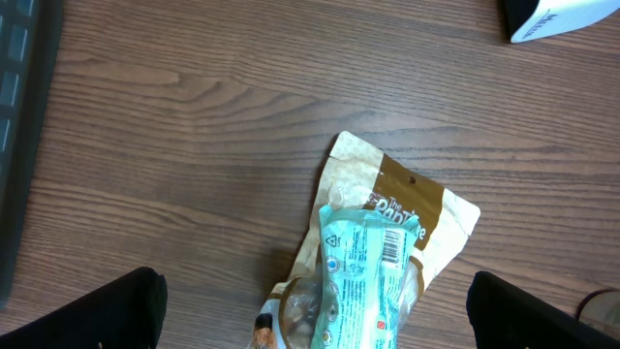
Query: In the left-right direction, how far is the little barcode from the fingers?
Result: Close to 0.063 meters right.
Query: Need to know: does aligning with the teal packet require a leftward move of the jaws? (Y/N)
Result: N
Query: What's the sideways correction so the jaws line up with the brown snack bag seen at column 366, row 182?
Result: 0.046 meters right, more or less.
Query: How much more forward travel do the fingers need to be level with the little barcode?
Result: The little barcode is 0.125 meters ahead.
Query: how far ahead of the gripper tips is the brown snack bag along its axis
Result: Close to 0.162 meters.
Query: How much reach is still needed along the approach axis to get level with the teal packet?
Result: About 0.125 meters.
